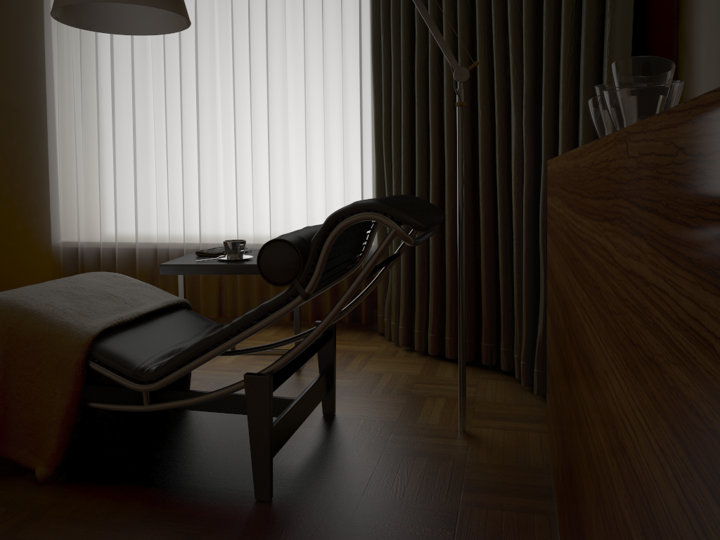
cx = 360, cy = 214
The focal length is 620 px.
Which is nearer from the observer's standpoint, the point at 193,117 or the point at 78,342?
the point at 78,342

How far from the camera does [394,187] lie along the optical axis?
3.13m

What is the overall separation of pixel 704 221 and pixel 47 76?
4.25 meters

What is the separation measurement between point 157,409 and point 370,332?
182cm

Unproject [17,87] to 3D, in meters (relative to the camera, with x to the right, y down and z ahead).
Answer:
(-2.23, -0.82, 4.04)

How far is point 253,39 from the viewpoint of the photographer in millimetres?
3539

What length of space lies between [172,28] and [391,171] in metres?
1.32

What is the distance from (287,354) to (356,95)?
2.09 m

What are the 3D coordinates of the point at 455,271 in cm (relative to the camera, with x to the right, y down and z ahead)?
(44, 26, 283)

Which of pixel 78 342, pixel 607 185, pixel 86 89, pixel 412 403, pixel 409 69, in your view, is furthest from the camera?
pixel 86 89

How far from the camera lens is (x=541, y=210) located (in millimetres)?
2326

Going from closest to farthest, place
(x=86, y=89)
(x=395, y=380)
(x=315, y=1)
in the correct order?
(x=395, y=380), (x=315, y=1), (x=86, y=89)

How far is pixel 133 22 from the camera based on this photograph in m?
2.35

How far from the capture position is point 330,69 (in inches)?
136

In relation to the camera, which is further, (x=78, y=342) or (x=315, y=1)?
(x=315, y=1)

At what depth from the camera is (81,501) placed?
5.47 feet

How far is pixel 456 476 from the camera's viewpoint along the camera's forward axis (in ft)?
5.83

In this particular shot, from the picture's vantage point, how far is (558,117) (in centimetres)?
231

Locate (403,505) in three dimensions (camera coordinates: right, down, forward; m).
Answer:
(0.11, 0.76, 1.62)

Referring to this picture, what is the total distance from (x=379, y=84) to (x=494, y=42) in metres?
0.84

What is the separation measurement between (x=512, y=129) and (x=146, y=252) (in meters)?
2.36

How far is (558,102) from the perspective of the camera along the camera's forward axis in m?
2.30
